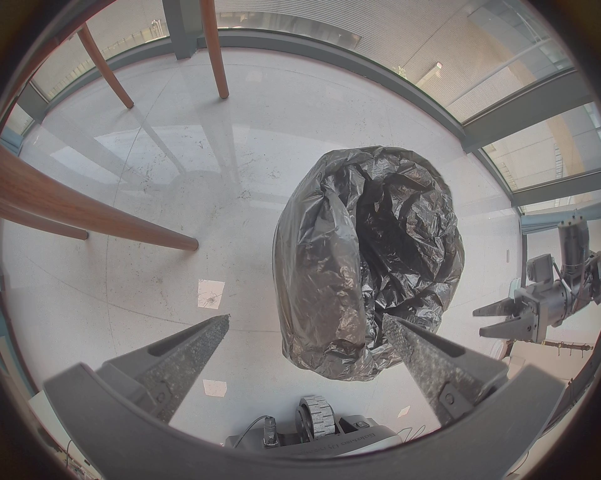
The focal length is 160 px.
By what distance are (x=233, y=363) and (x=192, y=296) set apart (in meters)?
0.19

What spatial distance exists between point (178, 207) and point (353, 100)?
0.70m

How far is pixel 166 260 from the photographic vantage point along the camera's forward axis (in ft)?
0.99

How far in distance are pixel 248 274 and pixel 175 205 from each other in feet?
0.78

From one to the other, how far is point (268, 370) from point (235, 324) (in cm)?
15.2

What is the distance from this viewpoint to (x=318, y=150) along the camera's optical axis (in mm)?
425

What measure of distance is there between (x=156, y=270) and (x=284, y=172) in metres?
0.39

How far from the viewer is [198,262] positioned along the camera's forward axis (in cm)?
32.3

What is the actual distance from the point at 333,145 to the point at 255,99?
0.28 m

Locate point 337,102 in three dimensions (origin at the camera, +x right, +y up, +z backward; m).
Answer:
(0.135, 0.495, -0.466)

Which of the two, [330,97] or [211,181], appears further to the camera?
[330,97]

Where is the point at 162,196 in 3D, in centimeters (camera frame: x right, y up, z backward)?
(-32.9, 10.6, -30.7)

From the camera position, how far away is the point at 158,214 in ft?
0.99

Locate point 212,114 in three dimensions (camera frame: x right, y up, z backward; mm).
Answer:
(-247, 357, -351)

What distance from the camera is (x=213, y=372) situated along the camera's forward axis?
303mm

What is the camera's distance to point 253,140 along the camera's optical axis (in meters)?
0.38

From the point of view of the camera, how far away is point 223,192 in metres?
0.35

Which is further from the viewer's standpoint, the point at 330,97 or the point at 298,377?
the point at 330,97

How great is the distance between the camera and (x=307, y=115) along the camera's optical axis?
0.43 meters

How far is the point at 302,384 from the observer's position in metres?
0.36

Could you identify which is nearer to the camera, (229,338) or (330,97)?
(229,338)
